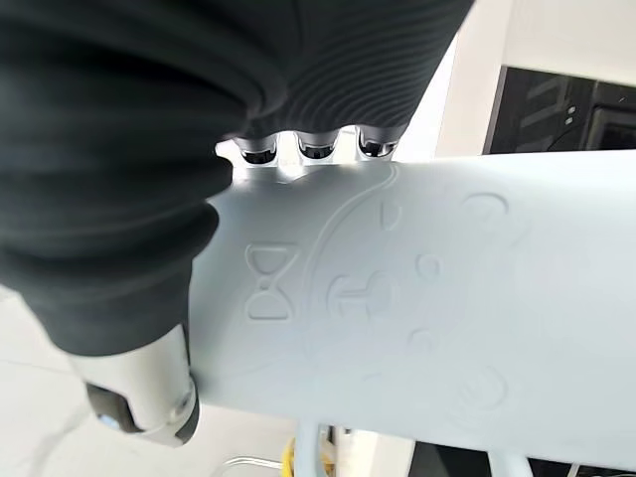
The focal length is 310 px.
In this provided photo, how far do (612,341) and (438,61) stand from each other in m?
0.080

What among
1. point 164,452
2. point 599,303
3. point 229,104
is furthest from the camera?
point 164,452

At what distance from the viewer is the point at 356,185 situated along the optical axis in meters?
0.097

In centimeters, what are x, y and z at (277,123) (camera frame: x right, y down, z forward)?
(-0.7, -3.5, 8.4)

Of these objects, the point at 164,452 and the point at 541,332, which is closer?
the point at 541,332

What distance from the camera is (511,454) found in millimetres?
84

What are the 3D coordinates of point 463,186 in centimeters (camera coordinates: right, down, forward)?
(4.6, -1.9, 8.9)

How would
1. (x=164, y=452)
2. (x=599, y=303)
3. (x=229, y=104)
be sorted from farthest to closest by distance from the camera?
(x=164, y=452) > (x=599, y=303) > (x=229, y=104)

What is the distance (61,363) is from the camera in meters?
0.768

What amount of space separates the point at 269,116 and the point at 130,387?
0.073 m

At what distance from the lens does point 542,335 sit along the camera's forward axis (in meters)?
0.080

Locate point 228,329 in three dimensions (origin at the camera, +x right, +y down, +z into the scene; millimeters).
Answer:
(-22, 23, 94)

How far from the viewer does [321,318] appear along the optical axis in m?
0.090

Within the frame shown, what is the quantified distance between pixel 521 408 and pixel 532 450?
1.2 cm

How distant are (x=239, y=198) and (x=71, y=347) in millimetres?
59

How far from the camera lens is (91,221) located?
48 millimetres

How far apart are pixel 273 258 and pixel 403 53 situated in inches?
2.38

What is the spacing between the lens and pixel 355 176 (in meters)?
0.098

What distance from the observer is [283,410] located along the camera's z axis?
0.093m

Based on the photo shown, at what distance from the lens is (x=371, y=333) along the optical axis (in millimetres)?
88

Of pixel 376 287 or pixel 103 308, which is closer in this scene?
pixel 103 308

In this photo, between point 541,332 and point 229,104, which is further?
point 541,332
